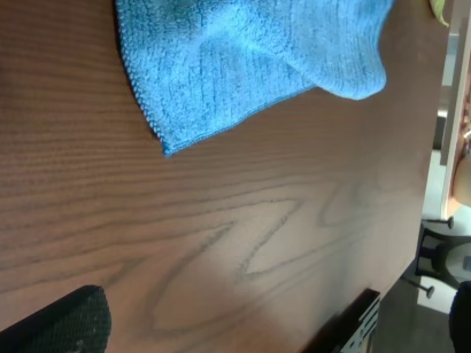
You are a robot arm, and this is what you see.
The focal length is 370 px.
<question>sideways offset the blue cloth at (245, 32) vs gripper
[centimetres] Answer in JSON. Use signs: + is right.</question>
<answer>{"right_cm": -1.8}</answer>
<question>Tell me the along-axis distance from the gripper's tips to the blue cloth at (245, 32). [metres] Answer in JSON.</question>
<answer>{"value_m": 0.195}</answer>
